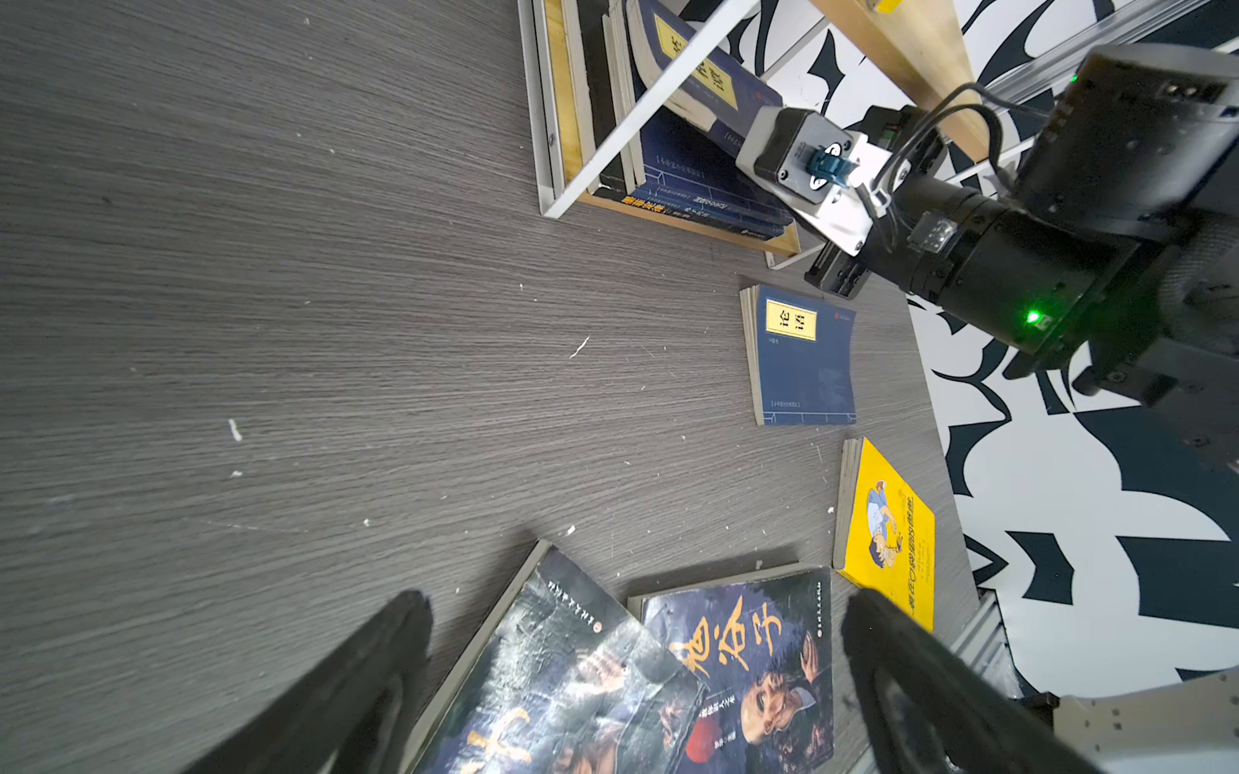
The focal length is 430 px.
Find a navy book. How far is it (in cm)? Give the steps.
Position in the image: (797, 331)
Endpoints: (797, 294), (799, 423)
Size in the image = √((799 − 797)² + (423 − 294)²) = 129 px
True size ≈ 13.0 cm
Distance = focal length × true size ÷ size in the image = 430 × 13.0 ÷ 129 = 43.3 cm
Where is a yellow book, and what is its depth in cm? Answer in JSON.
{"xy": [884, 525], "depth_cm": 50.7}
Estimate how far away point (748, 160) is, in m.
0.225
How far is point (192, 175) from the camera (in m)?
0.199
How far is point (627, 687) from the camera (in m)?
0.256
